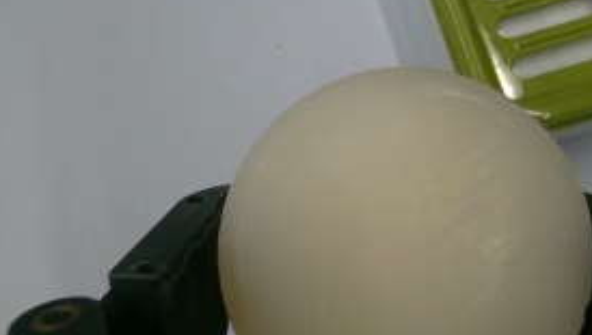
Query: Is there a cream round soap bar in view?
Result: Yep.
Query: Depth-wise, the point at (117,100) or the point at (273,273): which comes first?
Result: The point at (273,273).
